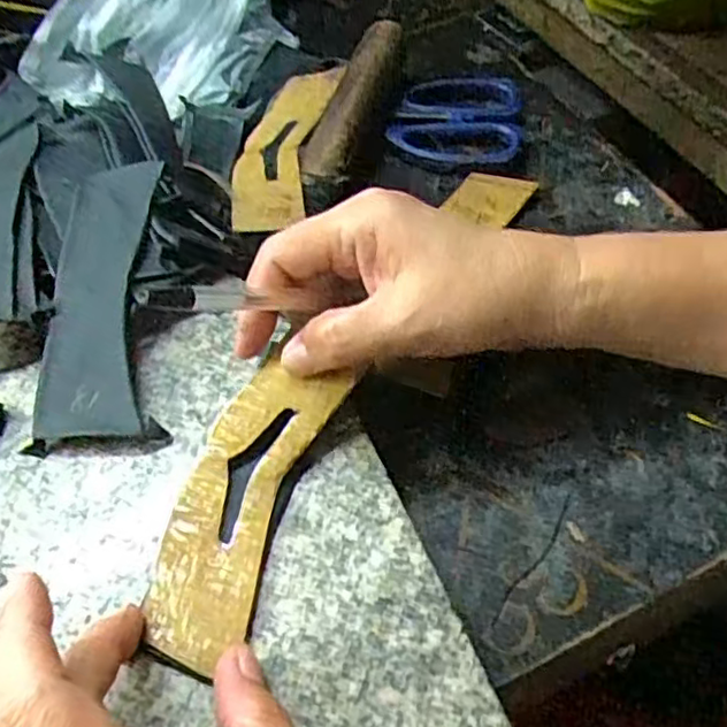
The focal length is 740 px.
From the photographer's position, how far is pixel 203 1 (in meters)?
0.454

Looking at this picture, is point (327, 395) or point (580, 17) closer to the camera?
point (327, 395)

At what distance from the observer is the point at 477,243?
0.889 ft

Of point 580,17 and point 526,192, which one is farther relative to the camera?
point 580,17

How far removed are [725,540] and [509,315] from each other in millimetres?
119

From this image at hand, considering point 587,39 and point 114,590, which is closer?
point 114,590

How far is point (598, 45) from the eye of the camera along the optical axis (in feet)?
3.584

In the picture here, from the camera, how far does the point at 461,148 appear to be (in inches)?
16.65

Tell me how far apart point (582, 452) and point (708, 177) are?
0.774 metres

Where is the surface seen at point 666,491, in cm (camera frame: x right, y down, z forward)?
(12.1, 5.1, 29.4)

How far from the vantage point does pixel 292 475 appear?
282 mm

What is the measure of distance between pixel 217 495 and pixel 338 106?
0.245 m

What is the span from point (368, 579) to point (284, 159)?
0.746 ft

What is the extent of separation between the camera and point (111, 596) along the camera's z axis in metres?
0.256

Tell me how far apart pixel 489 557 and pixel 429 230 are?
125mm

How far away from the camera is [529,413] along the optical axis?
12.52 inches

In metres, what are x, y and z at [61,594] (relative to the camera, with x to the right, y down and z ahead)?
(-0.105, 0.080, 0.257)

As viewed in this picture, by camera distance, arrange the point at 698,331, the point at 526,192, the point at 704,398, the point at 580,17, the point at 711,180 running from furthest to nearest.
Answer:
1. the point at 580,17
2. the point at 711,180
3. the point at 526,192
4. the point at 704,398
5. the point at 698,331

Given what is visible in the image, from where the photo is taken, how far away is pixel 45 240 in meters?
0.338

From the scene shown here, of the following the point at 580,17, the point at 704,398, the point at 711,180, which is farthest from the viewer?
the point at 580,17

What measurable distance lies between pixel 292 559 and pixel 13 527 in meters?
0.105

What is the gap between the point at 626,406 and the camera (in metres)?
0.319

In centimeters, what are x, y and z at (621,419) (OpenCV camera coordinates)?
(11.0, 2.4, 31.5)
